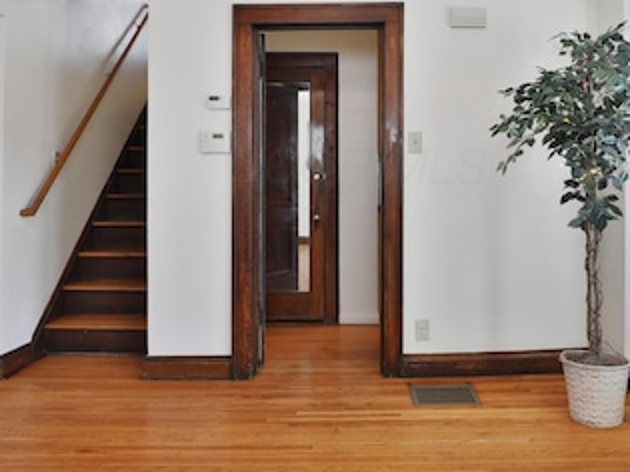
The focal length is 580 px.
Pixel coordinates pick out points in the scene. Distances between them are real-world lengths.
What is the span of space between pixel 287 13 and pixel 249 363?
2076 millimetres

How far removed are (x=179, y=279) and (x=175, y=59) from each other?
130 cm

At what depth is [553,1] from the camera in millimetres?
3223

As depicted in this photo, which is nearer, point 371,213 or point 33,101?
point 33,101

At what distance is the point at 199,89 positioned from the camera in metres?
3.41

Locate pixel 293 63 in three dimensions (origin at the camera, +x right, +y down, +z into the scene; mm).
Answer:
(-168, -1420, 4604)

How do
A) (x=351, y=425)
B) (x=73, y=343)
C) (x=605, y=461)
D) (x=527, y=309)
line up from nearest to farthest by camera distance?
(x=605, y=461)
(x=351, y=425)
(x=527, y=309)
(x=73, y=343)

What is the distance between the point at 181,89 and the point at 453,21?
1660 millimetres

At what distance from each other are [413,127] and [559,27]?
107cm

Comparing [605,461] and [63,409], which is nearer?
[605,461]

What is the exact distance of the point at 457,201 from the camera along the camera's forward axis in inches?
133

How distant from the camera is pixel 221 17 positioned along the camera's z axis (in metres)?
3.36

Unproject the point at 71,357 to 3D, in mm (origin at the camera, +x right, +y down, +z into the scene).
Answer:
(-1576, 762, 4059)

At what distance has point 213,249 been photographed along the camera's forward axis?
3.51 m

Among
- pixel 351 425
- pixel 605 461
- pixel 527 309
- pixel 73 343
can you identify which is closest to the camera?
pixel 605 461

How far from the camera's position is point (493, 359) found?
3.46m

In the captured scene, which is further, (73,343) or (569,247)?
(73,343)

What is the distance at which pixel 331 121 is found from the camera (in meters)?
4.62

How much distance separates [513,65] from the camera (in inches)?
128

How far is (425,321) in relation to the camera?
347cm

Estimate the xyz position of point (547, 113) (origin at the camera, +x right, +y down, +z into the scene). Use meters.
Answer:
(1.11, -0.59, 2.64)

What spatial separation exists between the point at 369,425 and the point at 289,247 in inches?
83.4

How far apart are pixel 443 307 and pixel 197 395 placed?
57.7 inches
